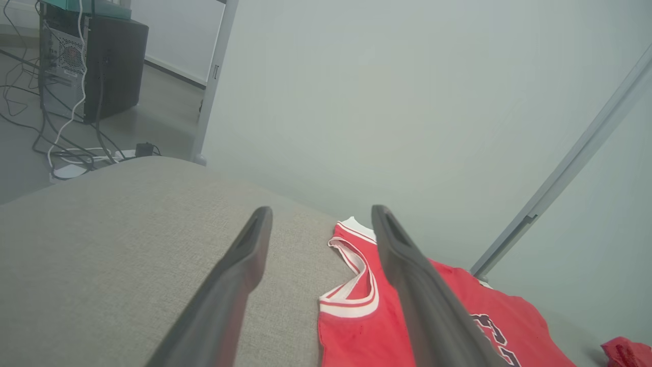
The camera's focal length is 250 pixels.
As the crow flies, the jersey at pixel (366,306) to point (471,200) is 60.8 centimeters.
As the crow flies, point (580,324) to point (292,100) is 129.3 centimeters.
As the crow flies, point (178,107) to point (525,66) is 200.5 centimeters.
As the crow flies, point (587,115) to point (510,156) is 20.9 centimeters.
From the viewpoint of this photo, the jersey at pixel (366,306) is 27.5 centimeters away.
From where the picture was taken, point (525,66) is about 58.8 centimeters away.
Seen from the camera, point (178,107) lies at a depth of 180.2 centimeters.
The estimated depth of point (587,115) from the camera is 61.6 centimeters.
